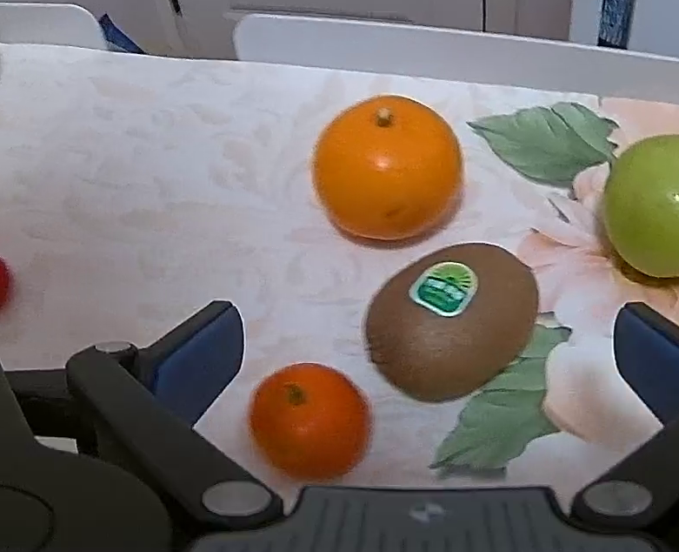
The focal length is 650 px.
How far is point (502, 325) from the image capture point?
20.2cm

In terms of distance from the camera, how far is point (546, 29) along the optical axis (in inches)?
46.20

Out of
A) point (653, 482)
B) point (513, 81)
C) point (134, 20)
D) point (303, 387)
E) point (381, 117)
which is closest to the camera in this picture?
point (653, 482)

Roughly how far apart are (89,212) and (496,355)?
207 millimetres

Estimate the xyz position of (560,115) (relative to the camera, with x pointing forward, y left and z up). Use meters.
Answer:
(0.288, -0.105, 0.075)

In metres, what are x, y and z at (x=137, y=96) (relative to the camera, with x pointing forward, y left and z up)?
(0.353, 0.119, 0.099)

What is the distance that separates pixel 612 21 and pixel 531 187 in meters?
0.141

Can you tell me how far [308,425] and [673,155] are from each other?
0.158 metres

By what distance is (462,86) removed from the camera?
1.014 ft

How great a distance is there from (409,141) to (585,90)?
0.362ft

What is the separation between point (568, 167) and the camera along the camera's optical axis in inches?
10.89

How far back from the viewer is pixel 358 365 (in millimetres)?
236

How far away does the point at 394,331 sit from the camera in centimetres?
20.6

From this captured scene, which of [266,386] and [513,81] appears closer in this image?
[266,386]

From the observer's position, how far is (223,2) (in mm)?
1409

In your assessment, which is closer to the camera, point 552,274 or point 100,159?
point 552,274

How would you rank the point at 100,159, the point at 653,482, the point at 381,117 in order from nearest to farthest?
1. the point at 653,482
2. the point at 381,117
3. the point at 100,159

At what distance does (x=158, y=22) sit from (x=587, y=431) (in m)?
1.554

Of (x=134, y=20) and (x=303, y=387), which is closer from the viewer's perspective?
(x=303, y=387)

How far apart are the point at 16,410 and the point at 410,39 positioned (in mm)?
270

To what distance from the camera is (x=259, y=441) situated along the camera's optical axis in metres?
0.204

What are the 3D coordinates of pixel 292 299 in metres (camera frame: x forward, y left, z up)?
(0.257, 0.019, -0.009)

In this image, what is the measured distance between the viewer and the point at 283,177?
299mm
